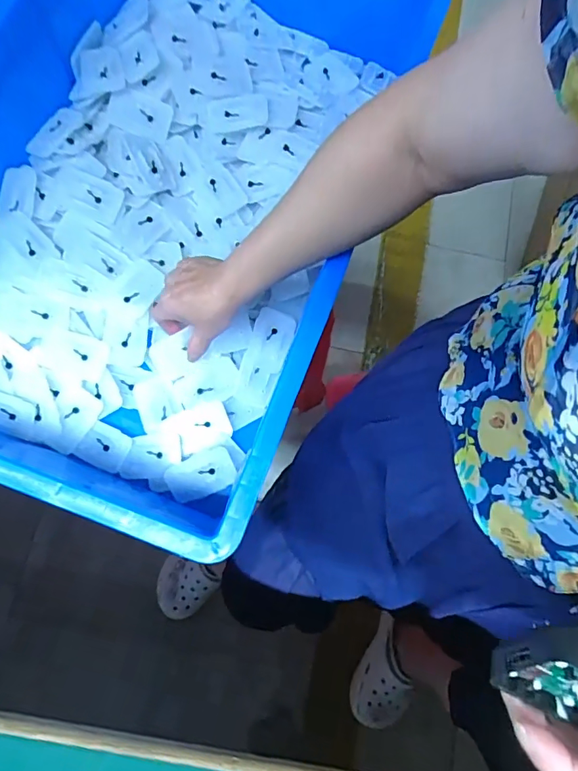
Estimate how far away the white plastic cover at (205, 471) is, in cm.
49.5
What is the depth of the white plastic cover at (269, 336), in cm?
52.8
